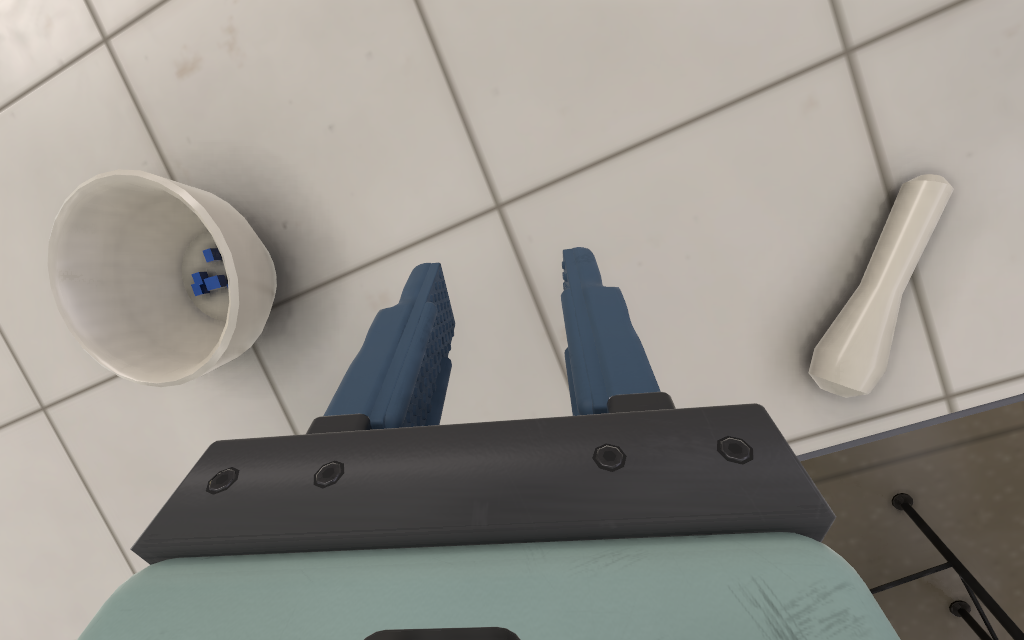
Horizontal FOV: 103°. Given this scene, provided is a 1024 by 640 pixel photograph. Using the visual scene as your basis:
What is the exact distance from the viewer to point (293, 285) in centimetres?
27.8

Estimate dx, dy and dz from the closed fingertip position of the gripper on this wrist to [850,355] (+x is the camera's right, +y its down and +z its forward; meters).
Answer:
(0.177, 0.030, 0.057)

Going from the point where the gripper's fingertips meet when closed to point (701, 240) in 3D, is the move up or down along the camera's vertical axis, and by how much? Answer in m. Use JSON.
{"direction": "up", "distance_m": 0.035}

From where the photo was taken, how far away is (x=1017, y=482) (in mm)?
1014

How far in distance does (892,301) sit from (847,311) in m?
0.02

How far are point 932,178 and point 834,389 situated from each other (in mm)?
115

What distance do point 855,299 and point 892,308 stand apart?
0.050 ft

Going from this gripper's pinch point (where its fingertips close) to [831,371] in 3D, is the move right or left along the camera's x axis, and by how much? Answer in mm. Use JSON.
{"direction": "right", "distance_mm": 172}

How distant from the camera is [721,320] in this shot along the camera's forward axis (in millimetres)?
244

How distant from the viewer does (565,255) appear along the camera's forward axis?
0.14 metres

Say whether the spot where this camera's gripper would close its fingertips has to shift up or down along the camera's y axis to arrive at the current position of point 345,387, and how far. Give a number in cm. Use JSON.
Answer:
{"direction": "down", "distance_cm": 2.8}

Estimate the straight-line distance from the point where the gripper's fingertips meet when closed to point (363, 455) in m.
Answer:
0.10

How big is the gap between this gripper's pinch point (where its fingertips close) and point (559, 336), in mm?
113

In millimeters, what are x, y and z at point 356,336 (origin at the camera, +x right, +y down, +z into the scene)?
(-106, 11, 278)

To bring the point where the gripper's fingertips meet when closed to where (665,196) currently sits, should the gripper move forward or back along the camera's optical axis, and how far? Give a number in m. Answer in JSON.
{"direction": "forward", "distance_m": 0.083}

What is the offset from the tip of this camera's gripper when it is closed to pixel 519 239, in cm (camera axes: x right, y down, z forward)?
(0.7, -3.8, 9.9)

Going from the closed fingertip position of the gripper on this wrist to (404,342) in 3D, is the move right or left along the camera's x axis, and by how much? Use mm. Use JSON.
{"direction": "left", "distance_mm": 26}

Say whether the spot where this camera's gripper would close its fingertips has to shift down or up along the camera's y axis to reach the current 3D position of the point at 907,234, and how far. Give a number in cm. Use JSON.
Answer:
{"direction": "up", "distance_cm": 3.1}

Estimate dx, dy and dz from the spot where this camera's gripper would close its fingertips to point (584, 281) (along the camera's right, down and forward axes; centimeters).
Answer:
(2.4, 0.0, -3.1)

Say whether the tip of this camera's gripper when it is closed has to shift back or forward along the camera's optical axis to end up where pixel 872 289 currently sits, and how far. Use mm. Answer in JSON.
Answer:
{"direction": "forward", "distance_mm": 59}
